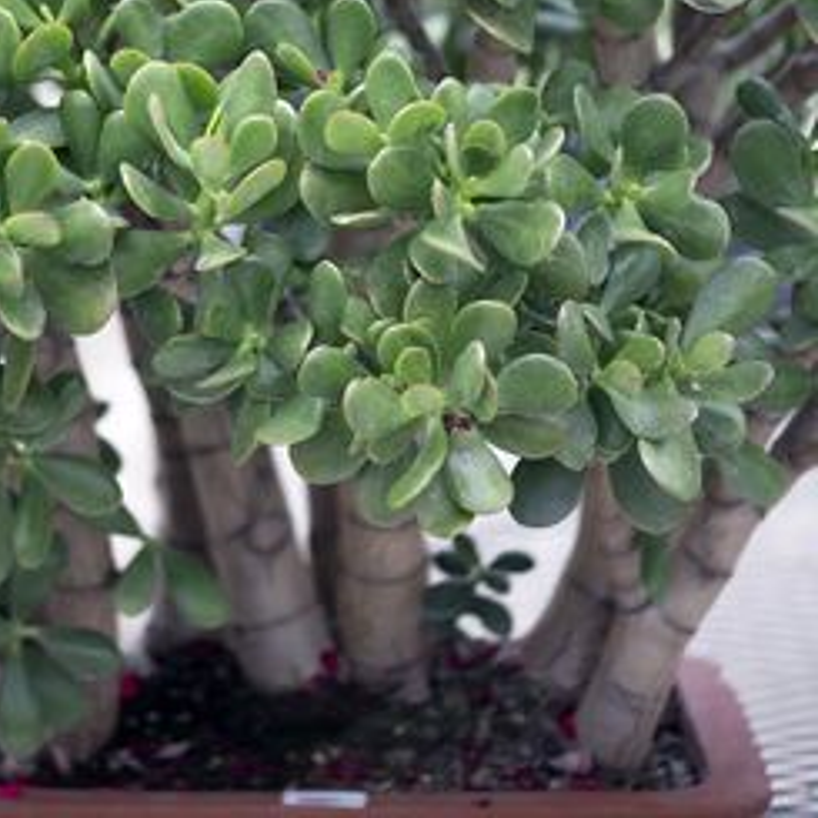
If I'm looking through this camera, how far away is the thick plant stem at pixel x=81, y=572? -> 6.4 feet.
